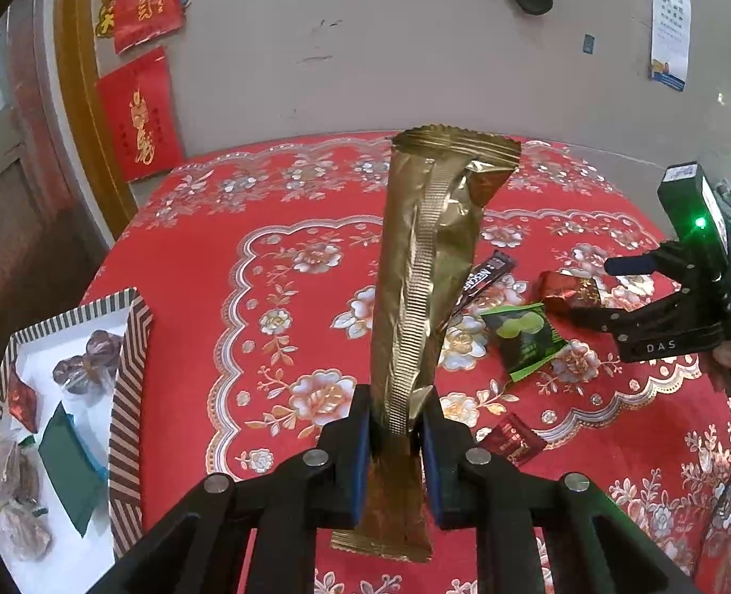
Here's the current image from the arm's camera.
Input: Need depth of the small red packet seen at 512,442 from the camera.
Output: 7.0 inches
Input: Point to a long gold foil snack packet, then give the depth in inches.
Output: 426,274, 3.7 inches
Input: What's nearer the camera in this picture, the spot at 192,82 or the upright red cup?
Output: not in the image
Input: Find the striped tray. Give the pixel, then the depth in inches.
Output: 122,370, 7.4 inches
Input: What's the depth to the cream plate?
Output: not found
